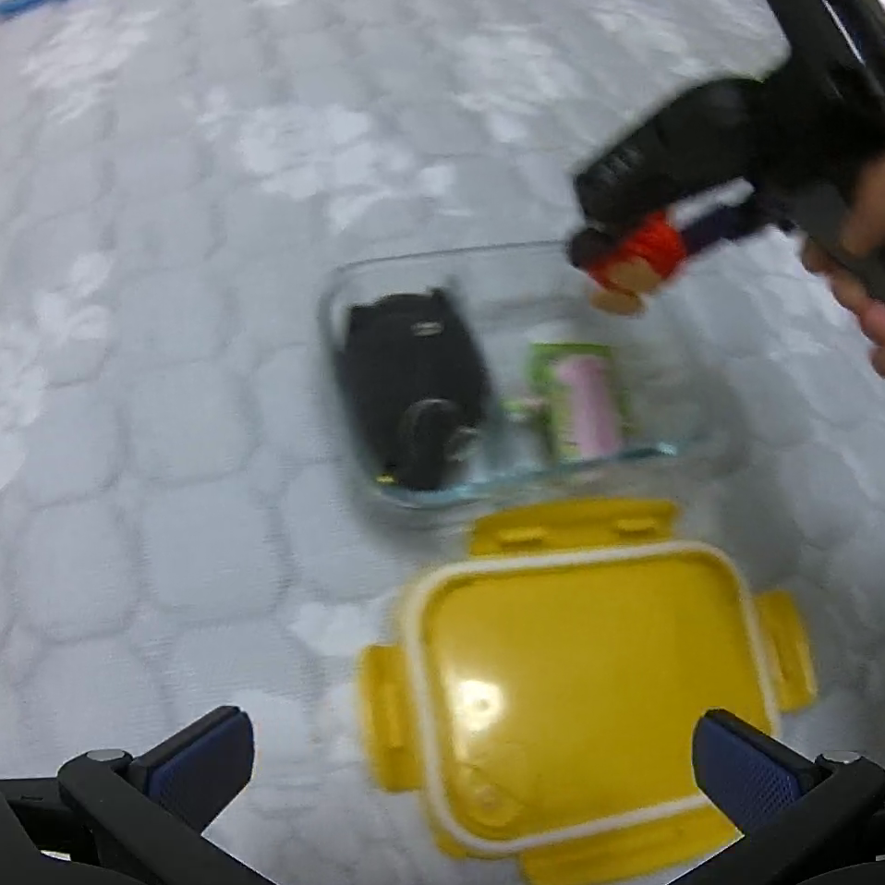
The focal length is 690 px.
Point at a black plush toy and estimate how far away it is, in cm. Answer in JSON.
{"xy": [409, 370], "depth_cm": 31.7}
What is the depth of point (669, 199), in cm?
23.6
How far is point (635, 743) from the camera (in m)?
0.330
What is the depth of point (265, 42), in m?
0.501
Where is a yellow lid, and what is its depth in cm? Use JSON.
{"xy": [584, 671], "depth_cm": 34.0}
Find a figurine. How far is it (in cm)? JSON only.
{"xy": [641, 256], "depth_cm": 29.9}
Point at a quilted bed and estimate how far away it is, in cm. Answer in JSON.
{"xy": [54, 306], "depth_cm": 36.2}
